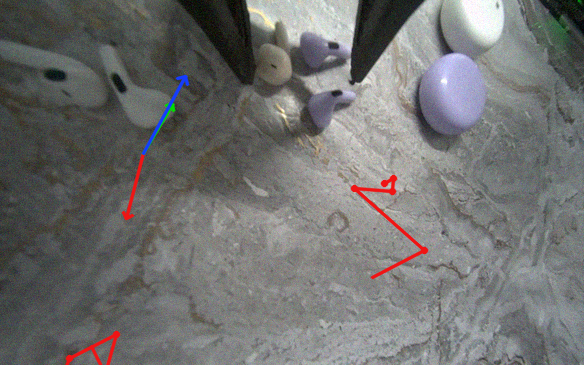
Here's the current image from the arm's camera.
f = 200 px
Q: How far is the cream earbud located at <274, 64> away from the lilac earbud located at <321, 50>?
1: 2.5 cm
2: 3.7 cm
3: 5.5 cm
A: 1
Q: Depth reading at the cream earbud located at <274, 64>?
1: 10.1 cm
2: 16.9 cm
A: 1
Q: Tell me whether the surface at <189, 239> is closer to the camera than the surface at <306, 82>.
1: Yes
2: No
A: 1
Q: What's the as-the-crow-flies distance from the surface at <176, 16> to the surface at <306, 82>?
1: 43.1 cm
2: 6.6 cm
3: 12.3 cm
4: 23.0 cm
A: 2
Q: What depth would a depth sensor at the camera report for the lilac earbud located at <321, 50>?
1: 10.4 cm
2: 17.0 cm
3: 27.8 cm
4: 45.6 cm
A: 1
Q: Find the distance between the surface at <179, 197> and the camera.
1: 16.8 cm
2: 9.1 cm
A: 2
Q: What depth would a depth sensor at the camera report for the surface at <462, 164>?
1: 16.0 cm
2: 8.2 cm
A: 1
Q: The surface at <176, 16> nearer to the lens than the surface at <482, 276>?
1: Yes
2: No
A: 1
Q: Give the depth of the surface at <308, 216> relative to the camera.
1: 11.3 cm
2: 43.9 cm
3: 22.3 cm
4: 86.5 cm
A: 1
